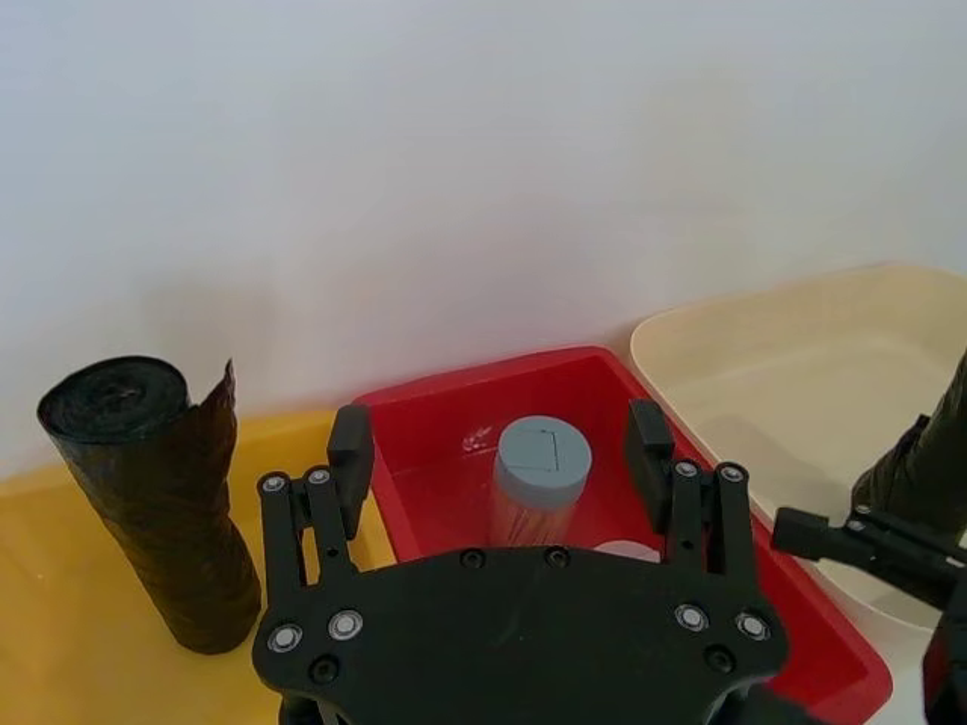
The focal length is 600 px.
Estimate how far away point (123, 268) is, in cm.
26.9
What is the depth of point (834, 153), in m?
0.405
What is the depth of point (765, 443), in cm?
44.4
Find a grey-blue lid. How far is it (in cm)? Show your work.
Pixel: (541, 464)
Edges: (498, 453), (588, 471)
Size in pixels = sqrt((588 - 498)**2 + (471 - 453)**2) = 92 px
Physical size ~ 4.8 cm
Depth = focal length * physical size / size in pixels = 600 * 4.8 / 92 = 31.3 cm
